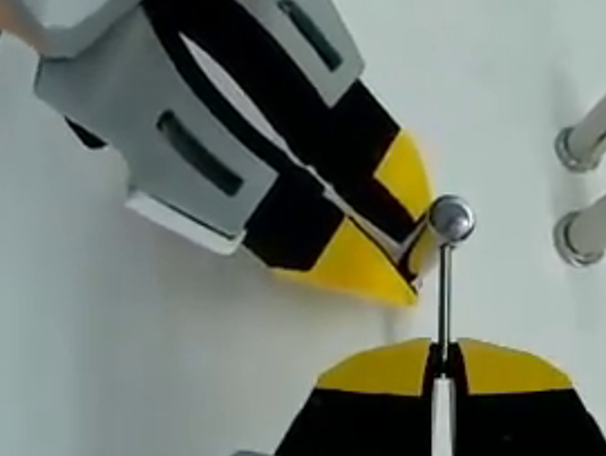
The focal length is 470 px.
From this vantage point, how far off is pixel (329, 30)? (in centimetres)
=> 13.0
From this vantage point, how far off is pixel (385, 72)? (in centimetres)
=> 21.0
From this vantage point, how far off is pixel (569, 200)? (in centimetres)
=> 19.2
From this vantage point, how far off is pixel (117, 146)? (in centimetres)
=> 10.2
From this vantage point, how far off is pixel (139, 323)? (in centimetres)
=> 16.5
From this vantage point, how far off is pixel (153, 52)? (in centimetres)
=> 10.3
